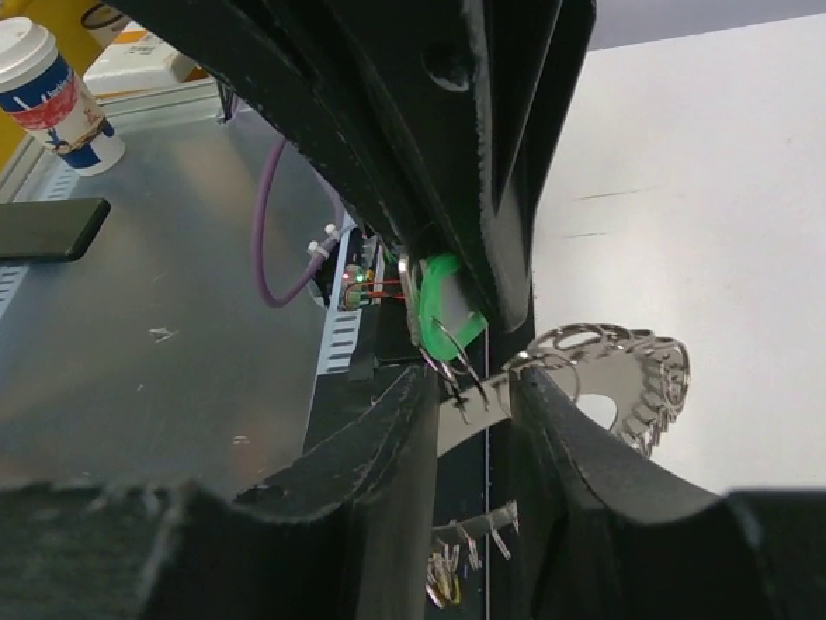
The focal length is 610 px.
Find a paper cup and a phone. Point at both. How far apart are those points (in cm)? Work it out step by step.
Paper cup: at (13, 68), depth ~ 56.3 cm
Phone: at (17, 231), depth ~ 61.6 cm
Difference in the image plane ~ 15.1 cm
Depth difference = 61.6 - 56.3 = 5.3 cm
Distance = sqrt(difference in the image plane**2 + depth difference**2) = sqrt(15.1**2 + 5.3**2) = 16.0 cm
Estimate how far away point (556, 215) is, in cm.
50.0
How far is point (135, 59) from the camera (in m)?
1.096
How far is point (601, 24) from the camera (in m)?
0.641
